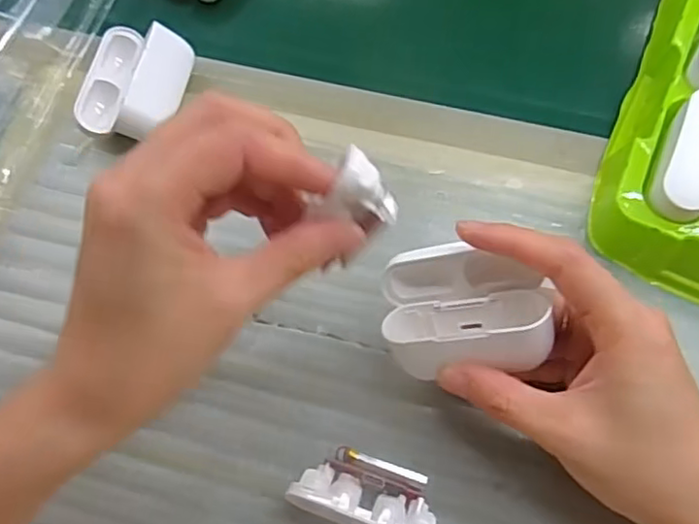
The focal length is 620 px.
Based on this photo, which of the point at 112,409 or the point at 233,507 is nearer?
the point at 112,409

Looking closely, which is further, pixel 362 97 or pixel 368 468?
pixel 362 97

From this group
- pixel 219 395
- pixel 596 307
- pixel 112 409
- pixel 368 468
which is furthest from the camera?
pixel 219 395

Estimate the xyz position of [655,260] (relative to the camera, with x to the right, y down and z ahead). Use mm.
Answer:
(141, -1, 287)

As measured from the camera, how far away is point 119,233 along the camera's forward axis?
179 mm

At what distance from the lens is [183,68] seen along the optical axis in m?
0.337

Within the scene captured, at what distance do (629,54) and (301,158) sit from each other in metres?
0.251

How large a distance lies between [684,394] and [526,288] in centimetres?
6.6

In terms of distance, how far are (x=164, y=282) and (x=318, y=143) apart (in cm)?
16.6

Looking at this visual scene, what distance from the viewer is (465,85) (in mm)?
377

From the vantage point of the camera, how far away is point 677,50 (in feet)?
1.027

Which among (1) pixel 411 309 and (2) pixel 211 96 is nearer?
(2) pixel 211 96

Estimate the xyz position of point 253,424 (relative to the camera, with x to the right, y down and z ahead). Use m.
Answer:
(-0.042, 0.072, 0.276)

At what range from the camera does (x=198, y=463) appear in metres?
0.271

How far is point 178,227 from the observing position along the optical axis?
18.5 cm

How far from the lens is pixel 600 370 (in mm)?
223

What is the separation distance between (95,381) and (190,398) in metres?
0.098

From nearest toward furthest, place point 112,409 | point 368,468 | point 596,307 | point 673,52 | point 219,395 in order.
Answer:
point 112,409 < point 596,307 < point 368,468 < point 219,395 < point 673,52

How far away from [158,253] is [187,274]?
0.036 feet

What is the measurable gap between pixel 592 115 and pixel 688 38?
0.058m

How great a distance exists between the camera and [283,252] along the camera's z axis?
20.3 cm

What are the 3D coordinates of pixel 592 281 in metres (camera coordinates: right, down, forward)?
(0.085, 0.007, 0.219)

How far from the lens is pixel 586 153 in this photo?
319 mm
